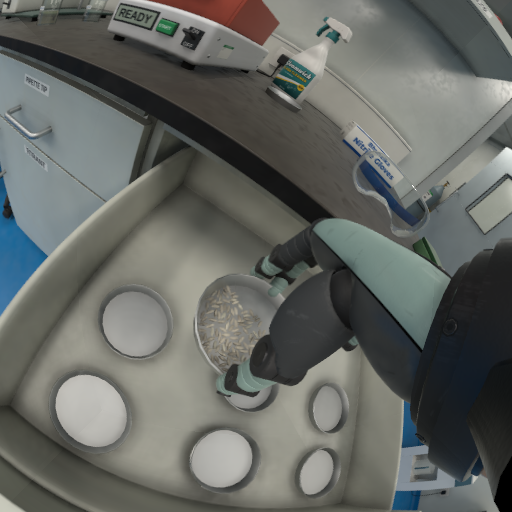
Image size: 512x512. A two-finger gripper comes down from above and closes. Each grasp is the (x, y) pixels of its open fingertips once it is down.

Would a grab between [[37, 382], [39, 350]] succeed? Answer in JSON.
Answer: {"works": false, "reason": "misses"}

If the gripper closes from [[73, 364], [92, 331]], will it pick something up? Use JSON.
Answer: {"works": false, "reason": "finger_hits_object"}

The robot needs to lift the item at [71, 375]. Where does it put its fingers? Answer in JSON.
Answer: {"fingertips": [[102, 400], [148, 409]]}

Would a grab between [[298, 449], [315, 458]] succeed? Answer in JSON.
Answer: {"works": true}

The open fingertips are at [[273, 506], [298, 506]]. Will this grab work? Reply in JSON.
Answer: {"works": false, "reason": "misses"}

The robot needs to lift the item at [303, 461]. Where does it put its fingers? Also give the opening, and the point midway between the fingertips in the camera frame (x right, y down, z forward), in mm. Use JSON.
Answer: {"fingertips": [[294, 496], [313, 445]], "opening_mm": 89, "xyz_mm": [70, 309, 219]}

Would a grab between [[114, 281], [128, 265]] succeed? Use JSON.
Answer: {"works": false, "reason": "misses"}

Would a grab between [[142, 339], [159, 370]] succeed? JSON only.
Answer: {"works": true}

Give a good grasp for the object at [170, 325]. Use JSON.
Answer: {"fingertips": [[157, 330], [179, 337]]}

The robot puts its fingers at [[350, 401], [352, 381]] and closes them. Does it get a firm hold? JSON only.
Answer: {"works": false, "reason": "misses"}

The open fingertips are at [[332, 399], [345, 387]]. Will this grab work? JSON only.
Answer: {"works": true}

